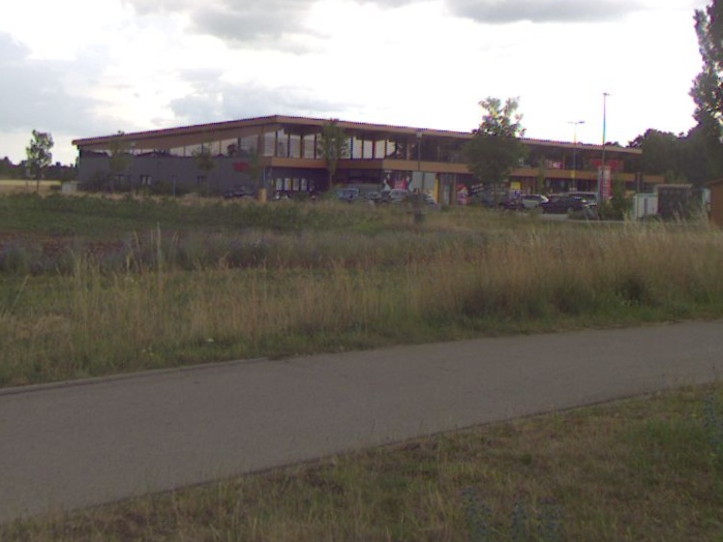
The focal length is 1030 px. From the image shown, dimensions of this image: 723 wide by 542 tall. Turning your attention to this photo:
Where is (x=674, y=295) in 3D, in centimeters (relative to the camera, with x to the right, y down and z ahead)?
(390, 27, 1402)

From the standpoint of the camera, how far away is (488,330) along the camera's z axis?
11.0m

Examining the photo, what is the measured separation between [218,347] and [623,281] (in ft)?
21.7

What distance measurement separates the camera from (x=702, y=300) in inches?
563

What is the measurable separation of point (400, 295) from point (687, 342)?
9.02 feet

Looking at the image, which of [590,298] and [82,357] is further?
[590,298]

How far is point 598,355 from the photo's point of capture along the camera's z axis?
30.7ft

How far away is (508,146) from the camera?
62016 millimetres

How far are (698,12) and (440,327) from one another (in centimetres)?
4755

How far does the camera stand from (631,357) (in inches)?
369

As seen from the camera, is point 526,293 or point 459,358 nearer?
point 459,358

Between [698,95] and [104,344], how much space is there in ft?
166

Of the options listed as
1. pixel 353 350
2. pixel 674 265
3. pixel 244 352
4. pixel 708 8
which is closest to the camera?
pixel 244 352

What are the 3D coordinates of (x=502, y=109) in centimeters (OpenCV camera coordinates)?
(819, -941, 6358)

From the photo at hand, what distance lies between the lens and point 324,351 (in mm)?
9097

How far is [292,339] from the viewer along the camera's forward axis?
932 centimetres

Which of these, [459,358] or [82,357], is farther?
[459,358]

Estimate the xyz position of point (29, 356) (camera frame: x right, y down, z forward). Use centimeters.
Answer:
(-271, 69, 815)

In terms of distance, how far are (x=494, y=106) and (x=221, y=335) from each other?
55684 millimetres

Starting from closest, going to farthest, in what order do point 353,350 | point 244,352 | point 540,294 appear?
point 244,352 < point 353,350 < point 540,294

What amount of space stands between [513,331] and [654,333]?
1.42 meters

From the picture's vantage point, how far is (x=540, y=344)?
10.0m

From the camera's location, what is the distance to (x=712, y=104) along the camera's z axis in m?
54.6
